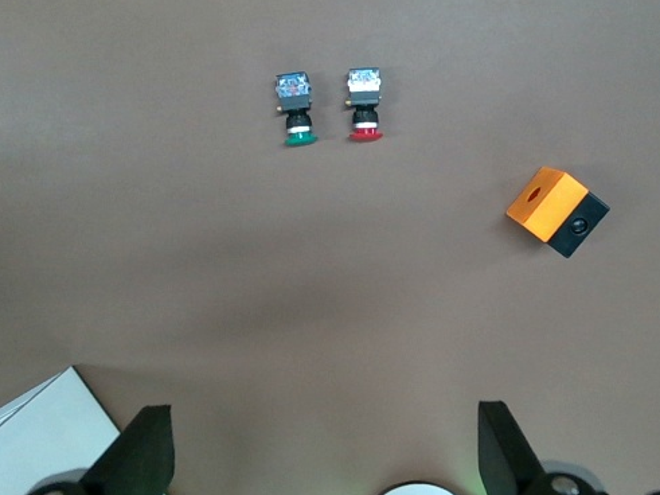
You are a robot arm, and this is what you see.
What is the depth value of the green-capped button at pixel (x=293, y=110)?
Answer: 23.2 inches.
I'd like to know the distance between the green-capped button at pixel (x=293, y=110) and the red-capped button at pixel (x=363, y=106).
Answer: 3.1 inches.
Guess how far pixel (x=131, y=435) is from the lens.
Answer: 5.3 inches.
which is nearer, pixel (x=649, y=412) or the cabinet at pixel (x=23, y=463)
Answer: The cabinet at pixel (x=23, y=463).
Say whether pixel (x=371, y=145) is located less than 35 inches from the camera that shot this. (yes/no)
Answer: Yes.
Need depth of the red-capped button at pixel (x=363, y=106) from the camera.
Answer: 22.8 inches.
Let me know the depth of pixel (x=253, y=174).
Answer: 24.7 inches.
